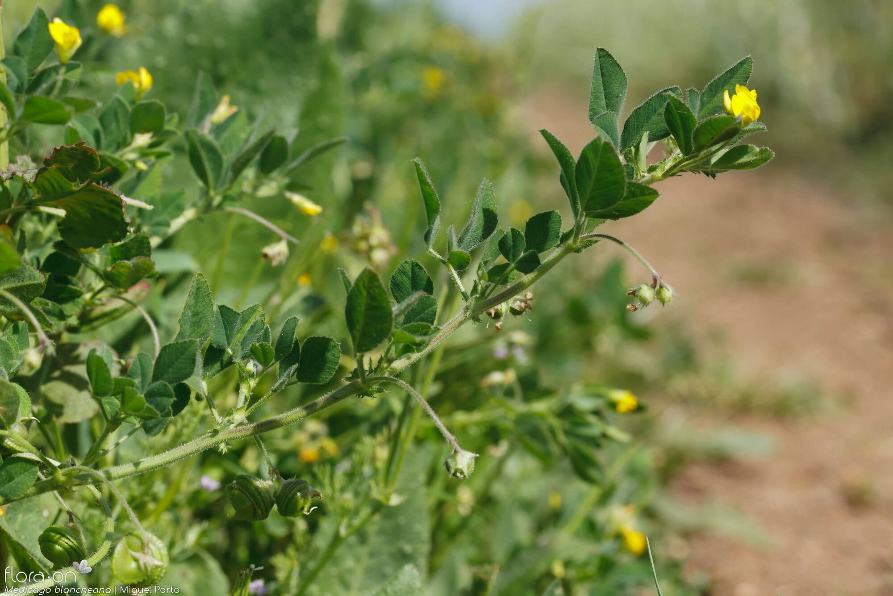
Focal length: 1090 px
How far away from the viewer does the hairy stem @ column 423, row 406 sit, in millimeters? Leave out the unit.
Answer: 198
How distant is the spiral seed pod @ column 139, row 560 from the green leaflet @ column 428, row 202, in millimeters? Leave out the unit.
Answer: 81
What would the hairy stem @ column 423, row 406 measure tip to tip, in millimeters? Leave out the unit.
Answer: 19
